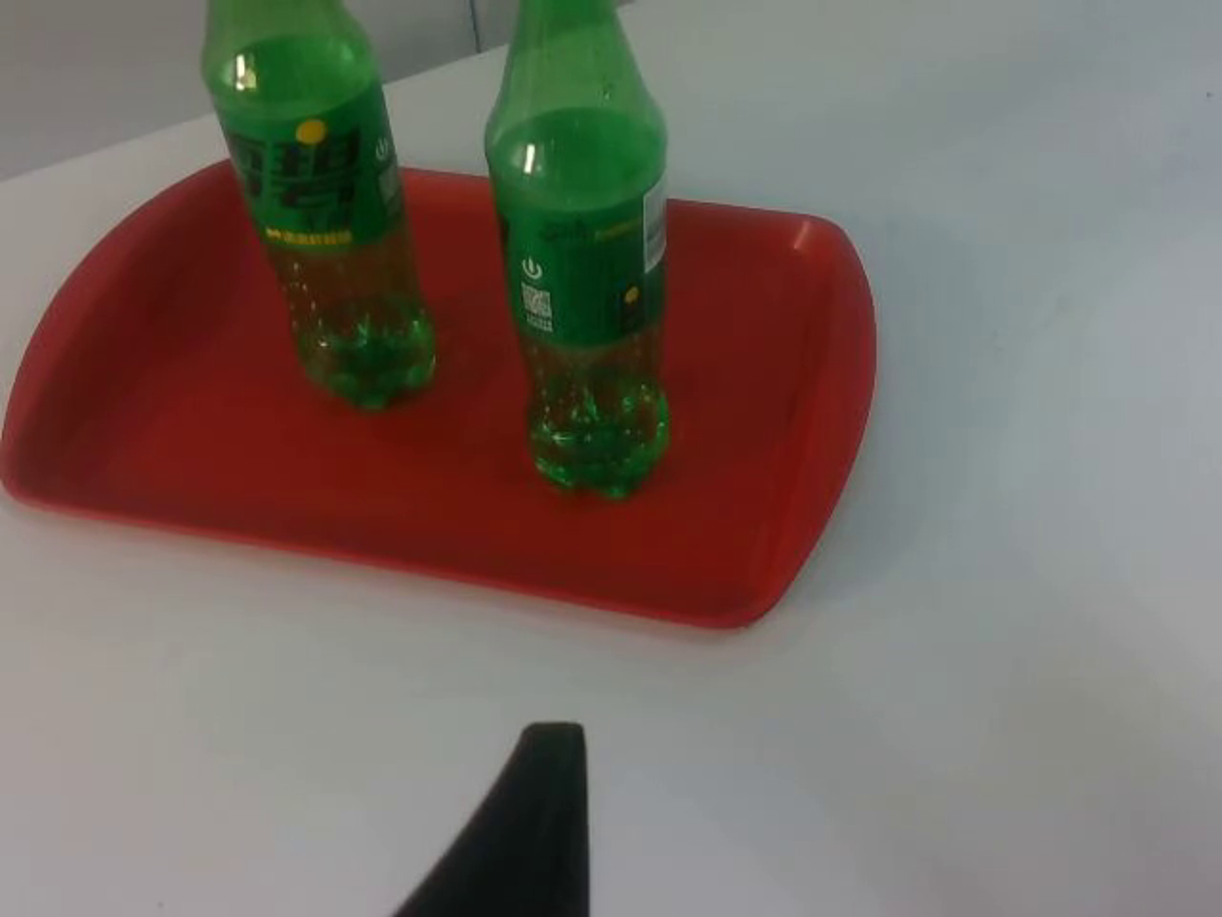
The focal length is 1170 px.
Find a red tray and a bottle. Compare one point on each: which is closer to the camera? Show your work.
Red tray: pixel (163, 409), depth: about 54.9 cm
Bottle: pixel (291, 71), depth: about 42.4 cm
Depths: 42.4 < 54.9
Answer: bottle
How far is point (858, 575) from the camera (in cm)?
47.8
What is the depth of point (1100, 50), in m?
0.723
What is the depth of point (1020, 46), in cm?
72.9
